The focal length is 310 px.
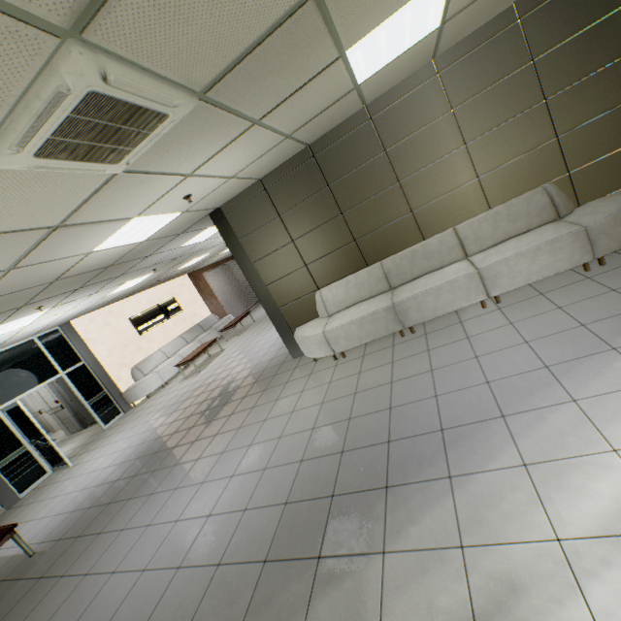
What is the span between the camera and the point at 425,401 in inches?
127

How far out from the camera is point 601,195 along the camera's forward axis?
425 cm

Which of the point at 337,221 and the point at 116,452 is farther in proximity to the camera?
the point at 116,452

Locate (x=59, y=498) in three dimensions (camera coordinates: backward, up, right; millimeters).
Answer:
(-5953, -3600, -4809)

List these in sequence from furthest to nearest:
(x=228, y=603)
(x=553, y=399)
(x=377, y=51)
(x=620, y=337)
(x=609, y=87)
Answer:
(x=609, y=87) → (x=377, y=51) → (x=620, y=337) → (x=553, y=399) → (x=228, y=603)

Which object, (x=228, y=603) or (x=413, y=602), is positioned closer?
(x=413, y=602)

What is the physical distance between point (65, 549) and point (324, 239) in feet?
19.0

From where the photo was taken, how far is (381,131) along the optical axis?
15.3ft

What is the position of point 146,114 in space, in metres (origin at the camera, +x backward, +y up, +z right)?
(-2.07, 1.30, -1.09)

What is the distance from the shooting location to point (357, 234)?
527 cm

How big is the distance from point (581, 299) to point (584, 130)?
2.37 metres

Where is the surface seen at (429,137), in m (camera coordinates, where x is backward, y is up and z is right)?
(-4.52, 2.52, 1.73)

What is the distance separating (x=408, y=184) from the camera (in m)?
4.81

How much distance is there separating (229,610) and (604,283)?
4778mm

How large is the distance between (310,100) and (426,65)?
211 cm

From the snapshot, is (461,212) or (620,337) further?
(461,212)

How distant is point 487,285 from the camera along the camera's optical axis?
421 centimetres

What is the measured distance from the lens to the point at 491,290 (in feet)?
13.9

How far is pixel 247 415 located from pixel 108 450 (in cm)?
447

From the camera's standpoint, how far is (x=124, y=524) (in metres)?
3.96

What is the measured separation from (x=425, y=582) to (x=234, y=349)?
30.0 feet

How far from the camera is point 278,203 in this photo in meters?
5.43

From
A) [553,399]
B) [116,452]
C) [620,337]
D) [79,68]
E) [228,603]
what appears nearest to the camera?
[79,68]
